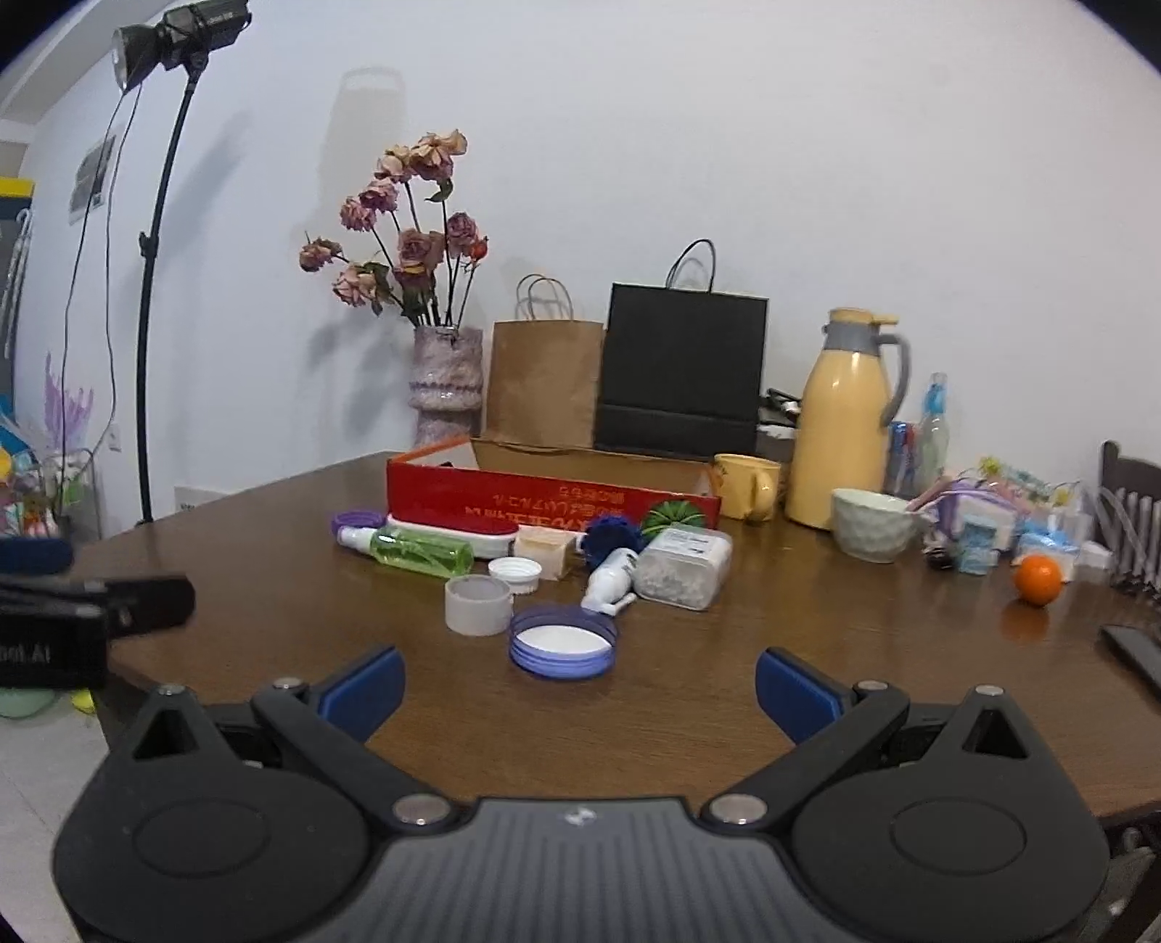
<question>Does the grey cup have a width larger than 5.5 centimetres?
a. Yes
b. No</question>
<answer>b.</answer>
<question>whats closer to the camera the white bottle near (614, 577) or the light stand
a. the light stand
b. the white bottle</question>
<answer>b.</answer>
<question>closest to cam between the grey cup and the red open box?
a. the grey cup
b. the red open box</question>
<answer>a.</answer>
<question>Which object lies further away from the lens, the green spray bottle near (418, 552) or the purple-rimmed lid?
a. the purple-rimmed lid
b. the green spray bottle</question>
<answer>b.</answer>
